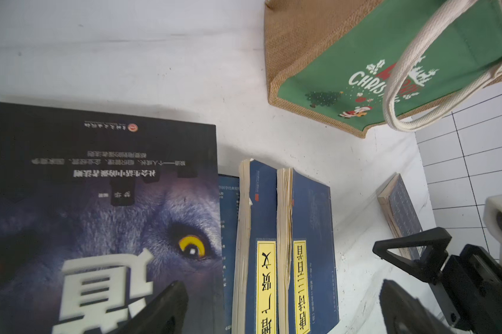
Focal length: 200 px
Tell me the sideways distance I'd have to cover to line up with the black book at [103, 214]. -> 12 cm left
how far do the fingers have to go forward to get to the black book at [103, 214] -> Approx. 5 cm
